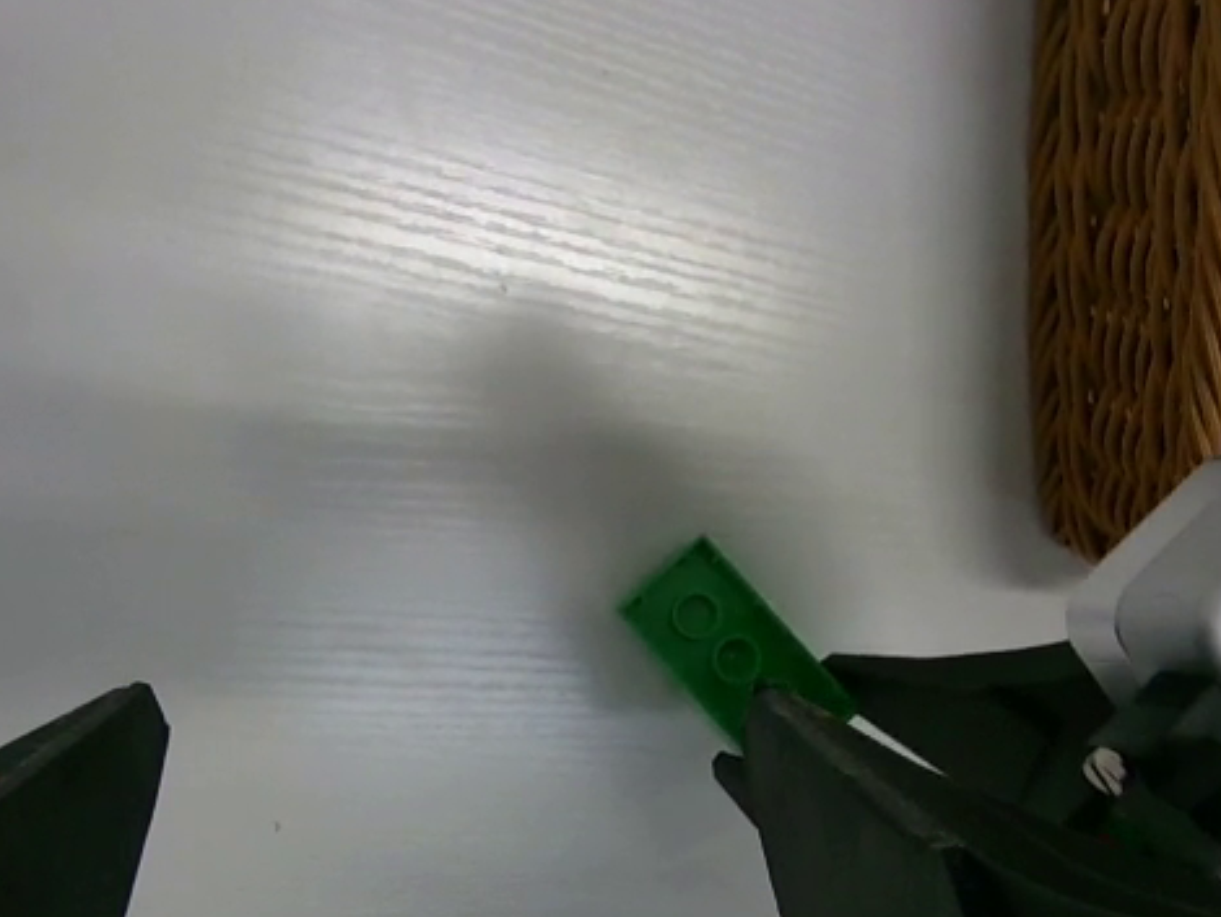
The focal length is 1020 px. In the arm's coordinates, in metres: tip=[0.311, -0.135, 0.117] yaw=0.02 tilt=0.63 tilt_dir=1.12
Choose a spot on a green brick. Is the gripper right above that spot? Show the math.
Green brick: at (702, 619)
Spot straight below the gripper: (321, 522)
Offset right in the image ≈ 0.097 m
Offset up in the image ≈ -0.031 m
Image right, in the arm's axes = (cos(yaw), sin(yaw)) = (cos(0.02), sin(0.02)) = (1.000, 0.020)
Image up, in the arm's axes = (-sin(yaw), cos(yaw)) = (-0.020, 1.000)
Move = offset right × image right + offset up × image up = 0.097 × (1.000, 0.020) + (-0.031) × (-0.020, 1.000) = (0.098, -0.029) m
New position = tip + move = (0.311, -0.135) + (0.098, -0.029) = (0.409, -0.164) m
Length of the move = √(0.098² + (-0.029)²) = 0.102 m
Lined up (within 0.02 m)? 0.102 ≥ 0.02, so no
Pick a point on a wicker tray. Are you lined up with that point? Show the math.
Wicker tray: at (1175, 66)
Spot straight below the gripper: (321, 522)
Offset right in the image ≈ 0.189 m
Offset up in the image ≈ 0.103 m
Image right, in the arm's axes = (cos(yaw), sin(yaw)) = (cos(0.02), sin(0.02)) = (1.000, 0.020)
Image up, in the arm's axes = (-sin(yaw), cos(yaw)) = (-0.020, 1.000)
Move = offset right × image right + offset up × image up = 0.189 × (1.000, 0.020) + 0.103 × (-0.020, 1.000) = (0.187, 0.107) m
New position = tip + move = (0.311, -0.135) + (0.187, 0.107) = (0.498, -0.028) m
Length of the move = √(0.187² + 0.107²) = 0.215 m
Lined up (within 0.02 m)? 0.215 ≥ 0.02, so no
